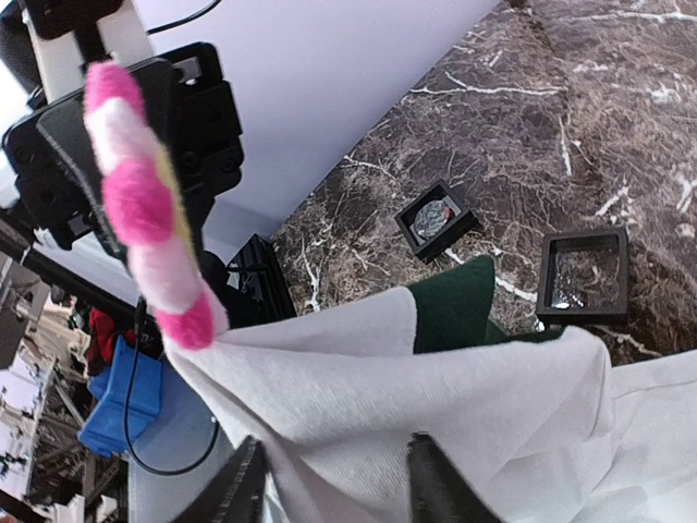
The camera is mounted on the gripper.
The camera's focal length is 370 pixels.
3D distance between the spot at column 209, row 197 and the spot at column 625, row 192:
30.9 cm
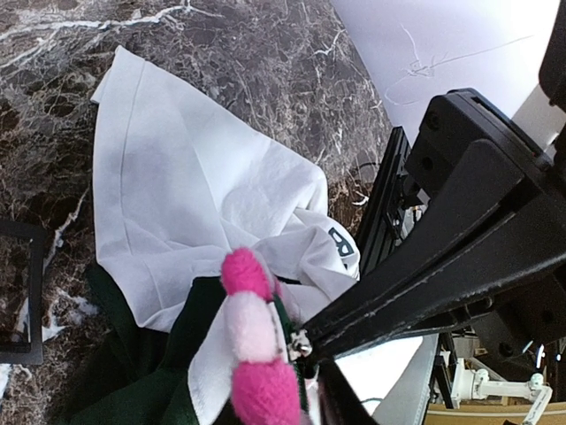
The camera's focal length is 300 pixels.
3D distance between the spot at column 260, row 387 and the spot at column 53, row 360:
14.5 cm
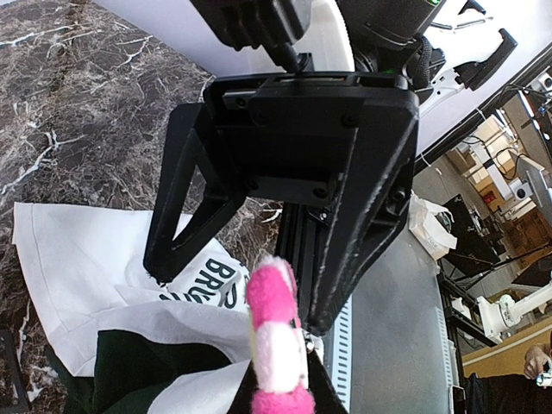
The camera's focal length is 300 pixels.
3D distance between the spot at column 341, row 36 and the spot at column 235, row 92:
6.0 cm
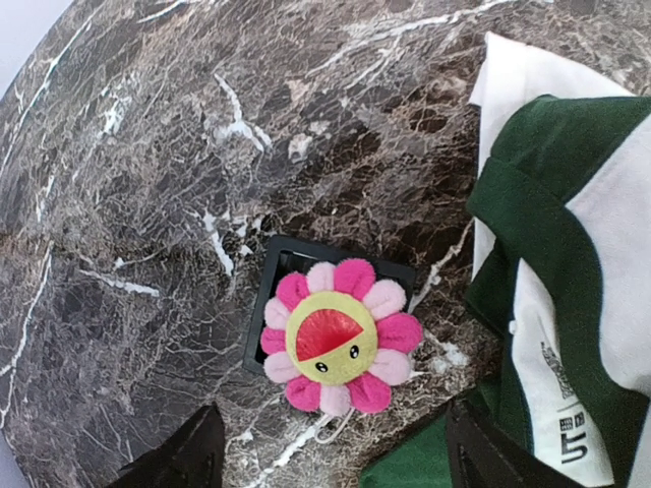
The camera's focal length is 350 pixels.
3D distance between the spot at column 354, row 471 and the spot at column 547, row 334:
12.6 cm
